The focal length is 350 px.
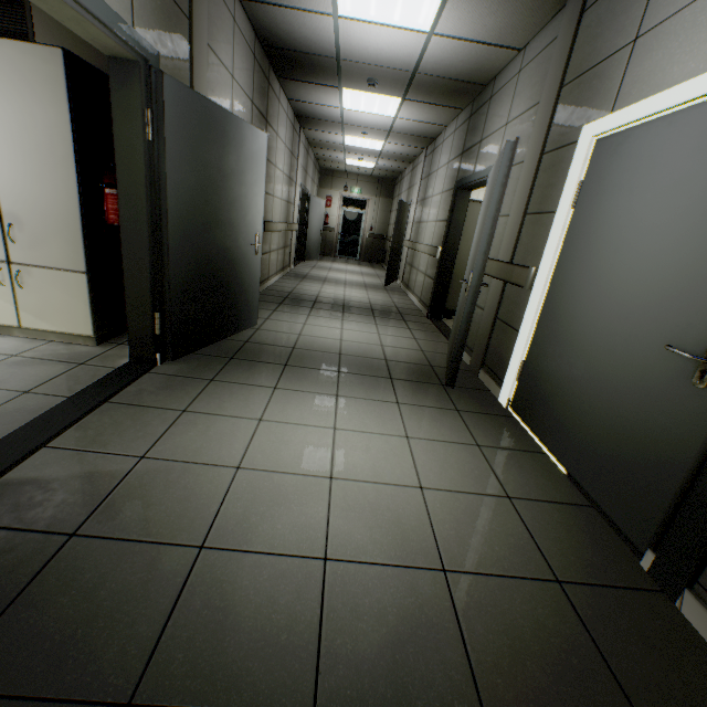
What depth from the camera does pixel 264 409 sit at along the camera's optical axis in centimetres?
250

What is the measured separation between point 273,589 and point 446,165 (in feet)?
22.4

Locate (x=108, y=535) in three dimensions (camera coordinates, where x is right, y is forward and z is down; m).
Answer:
(-0.98, 1.42, 0.73)

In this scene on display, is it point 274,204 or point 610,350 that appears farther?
point 274,204

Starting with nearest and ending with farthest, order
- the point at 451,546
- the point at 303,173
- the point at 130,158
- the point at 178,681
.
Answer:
1. the point at 178,681
2. the point at 451,546
3. the point at 130,158
4. the point at 303,173

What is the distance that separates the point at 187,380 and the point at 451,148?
19.4 feet

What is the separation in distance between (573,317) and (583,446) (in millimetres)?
842

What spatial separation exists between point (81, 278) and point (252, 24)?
11.7 ft

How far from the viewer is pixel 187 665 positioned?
1053 mm

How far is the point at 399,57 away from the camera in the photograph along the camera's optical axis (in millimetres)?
4293

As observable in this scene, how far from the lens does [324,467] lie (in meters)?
1.99

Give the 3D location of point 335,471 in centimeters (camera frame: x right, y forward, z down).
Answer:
(-10, 198, 66)

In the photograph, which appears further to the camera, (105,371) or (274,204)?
(274,204)

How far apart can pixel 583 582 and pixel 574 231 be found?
84.4 inches

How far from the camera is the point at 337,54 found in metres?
4.48

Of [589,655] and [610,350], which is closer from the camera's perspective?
[589,655]

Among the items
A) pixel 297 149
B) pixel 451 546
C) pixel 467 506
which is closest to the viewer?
pixel 451 546

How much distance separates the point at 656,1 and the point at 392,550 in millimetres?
3309

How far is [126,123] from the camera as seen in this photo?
2.31 m

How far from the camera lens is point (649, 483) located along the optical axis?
1.68 meters

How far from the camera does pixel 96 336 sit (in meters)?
3.04

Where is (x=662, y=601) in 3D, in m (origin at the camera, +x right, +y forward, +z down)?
(1.30, 1.49, 1.05)

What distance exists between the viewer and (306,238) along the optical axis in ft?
37.4
